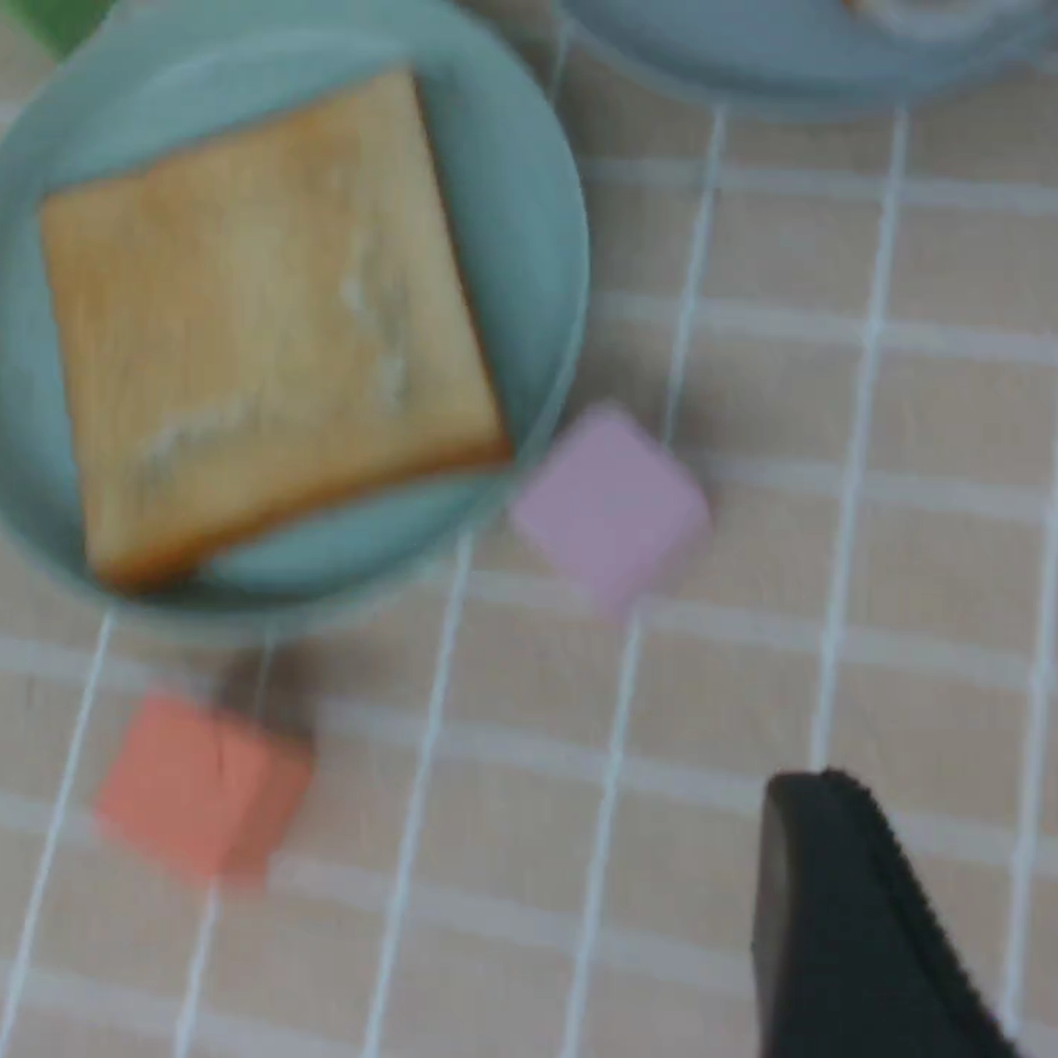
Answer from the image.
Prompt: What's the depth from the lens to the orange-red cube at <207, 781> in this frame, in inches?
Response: About 12 in.

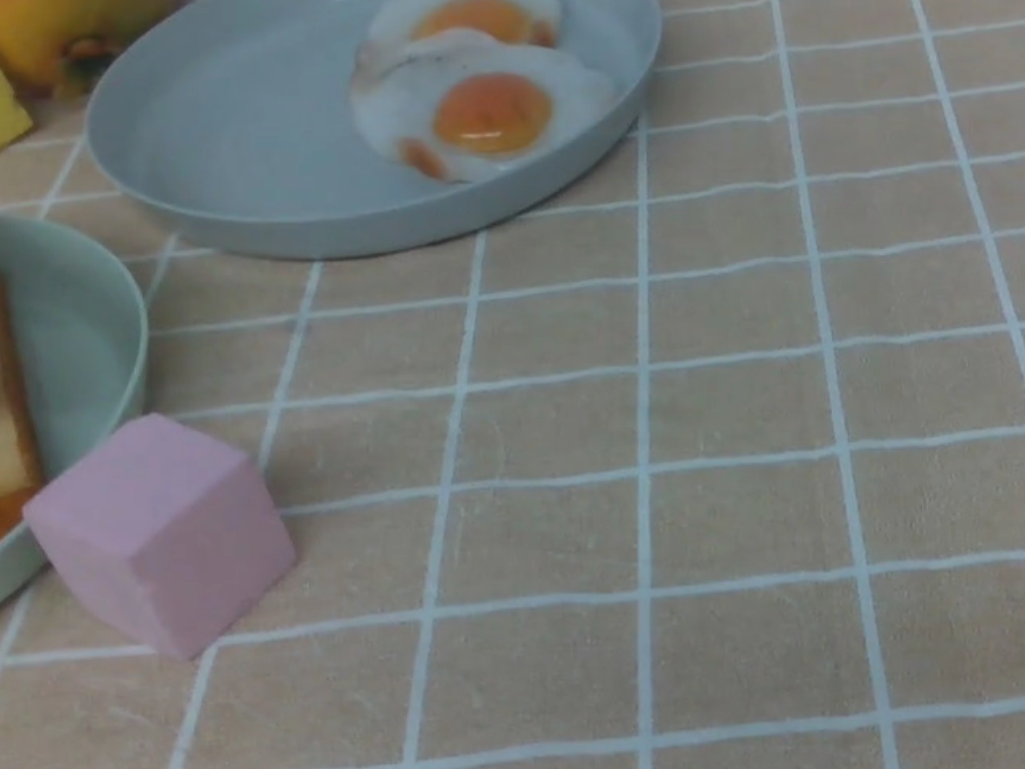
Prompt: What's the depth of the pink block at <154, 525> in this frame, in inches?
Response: About 12 in.

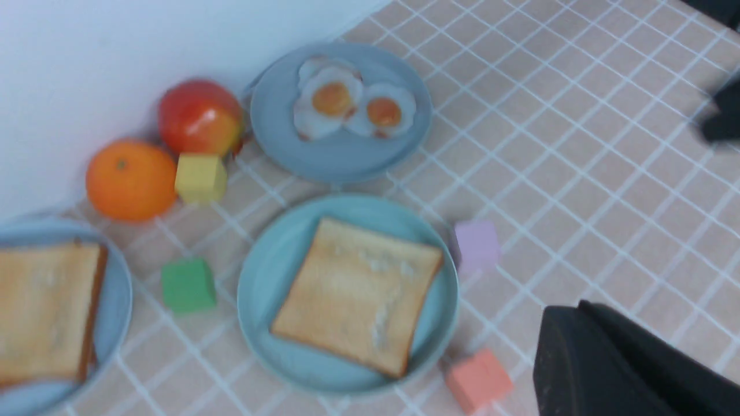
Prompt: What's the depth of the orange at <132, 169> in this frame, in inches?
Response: About 18 in.

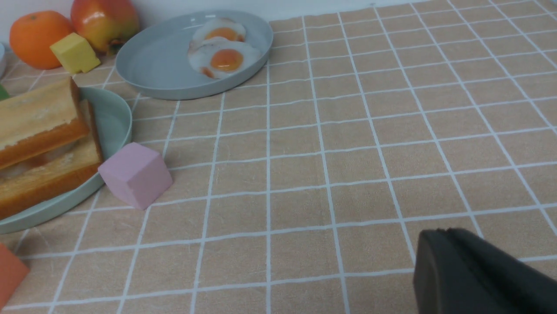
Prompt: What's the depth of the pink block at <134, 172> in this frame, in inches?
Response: About 12 in.

